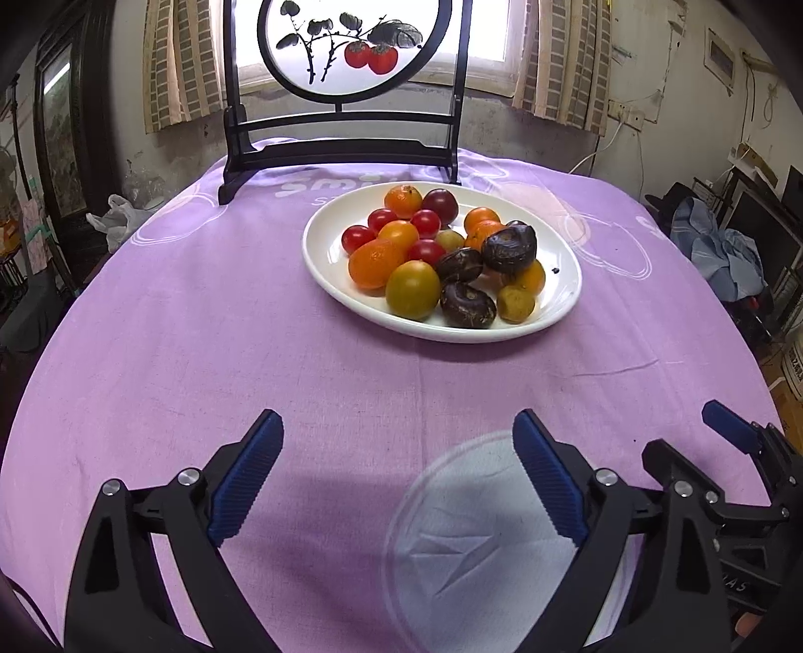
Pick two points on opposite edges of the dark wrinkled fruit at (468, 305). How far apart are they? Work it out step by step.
Physical size: about 3.9 cm
Edges: (440, 305), (495, 305)
Size in pixels = 495 - 440 = 55 px
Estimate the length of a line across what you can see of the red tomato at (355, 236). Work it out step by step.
Physical size: about 2.9 cm
Edges: (342, 245), (369, 228)
Size in pixels = sqrt((369 - 342)^2 + (245 - 228)^2) = 32 px
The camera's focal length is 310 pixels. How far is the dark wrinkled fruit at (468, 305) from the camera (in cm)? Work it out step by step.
Depth = focal length * physical size / size in pixels = 310 * 3.9 / 55 = 22.0 cm
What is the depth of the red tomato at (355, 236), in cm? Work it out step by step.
Depth = focal length * physical size / size in pixels = 310 * 2.9 / 32 = 28.1 cm
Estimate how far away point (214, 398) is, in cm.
17.7
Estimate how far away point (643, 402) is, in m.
0.188
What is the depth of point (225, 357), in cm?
20.0
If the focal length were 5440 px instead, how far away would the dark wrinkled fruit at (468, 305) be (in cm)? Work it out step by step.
Depth = focal length * physical size / size in pixels = 5440 * 3.9 / 55 = 385.7 cm
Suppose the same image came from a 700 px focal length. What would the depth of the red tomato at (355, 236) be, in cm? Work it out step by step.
Depth = focal length * physical size / size in pixels = 700 * 2.9 / 32 = 63.4 cm
